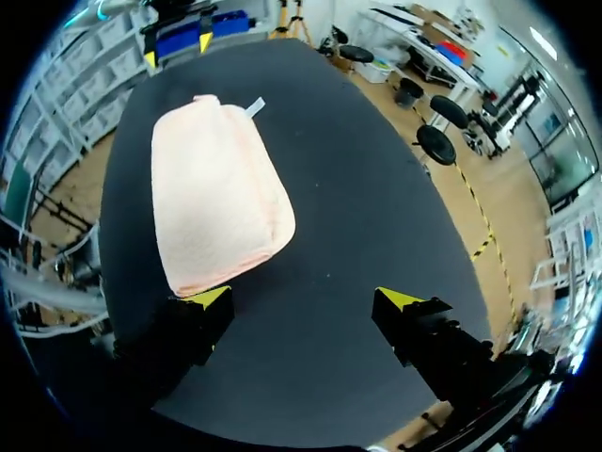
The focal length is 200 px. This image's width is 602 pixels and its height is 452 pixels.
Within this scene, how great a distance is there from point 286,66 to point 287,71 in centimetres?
3.4

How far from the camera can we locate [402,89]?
1294 mm

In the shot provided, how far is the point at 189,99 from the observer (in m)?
0.378

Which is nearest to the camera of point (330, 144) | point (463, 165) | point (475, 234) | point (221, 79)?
point (330, 144)

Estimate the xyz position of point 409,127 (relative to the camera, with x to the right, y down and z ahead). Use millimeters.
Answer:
(875, -808, 1363)

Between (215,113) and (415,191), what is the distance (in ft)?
1.347

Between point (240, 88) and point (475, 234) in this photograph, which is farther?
point (475, 234)

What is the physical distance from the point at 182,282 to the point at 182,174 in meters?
0.164

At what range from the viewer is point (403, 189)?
0.326 m

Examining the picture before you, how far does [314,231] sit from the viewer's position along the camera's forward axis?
287mm

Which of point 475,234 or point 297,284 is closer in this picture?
point 297,284

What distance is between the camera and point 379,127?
0.376 m

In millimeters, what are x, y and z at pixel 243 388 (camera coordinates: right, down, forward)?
(-88, 231, 196)

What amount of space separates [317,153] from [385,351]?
344 mm

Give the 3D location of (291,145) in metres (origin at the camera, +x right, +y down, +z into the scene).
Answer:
(-0.026, -0.141, 0.337)

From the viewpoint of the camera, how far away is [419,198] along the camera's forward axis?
1.061 ft

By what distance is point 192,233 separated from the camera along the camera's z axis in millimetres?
227

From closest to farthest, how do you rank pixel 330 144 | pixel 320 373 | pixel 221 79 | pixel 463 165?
pixel 320 373, pixel 330 144, pixel 221 79, pixel 463 165

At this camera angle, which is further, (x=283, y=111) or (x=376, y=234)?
(x=283, y=111)

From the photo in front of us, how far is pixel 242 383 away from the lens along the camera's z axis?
7.85 inches

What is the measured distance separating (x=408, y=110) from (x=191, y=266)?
1.984 meters

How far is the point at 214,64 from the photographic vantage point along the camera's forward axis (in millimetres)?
446

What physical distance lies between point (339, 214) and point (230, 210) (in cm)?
15.8
